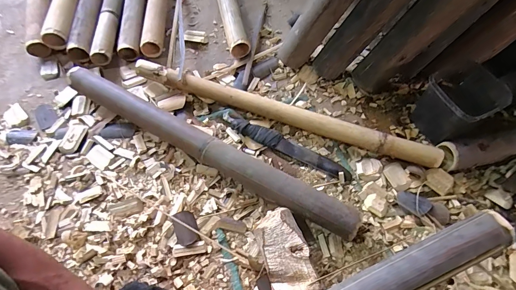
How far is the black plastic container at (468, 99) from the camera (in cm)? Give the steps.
Edges: (415, 126), (494, 75)
Physical span ≈ 18.5 cm
Span in the image = √((494 − 415)² + (126 − 75)²) = 94 px
Focal length ≈ 300 px
Depth = focal length × physical span / span in the image = 300 × 18.5 / 94 = 59.0 cm
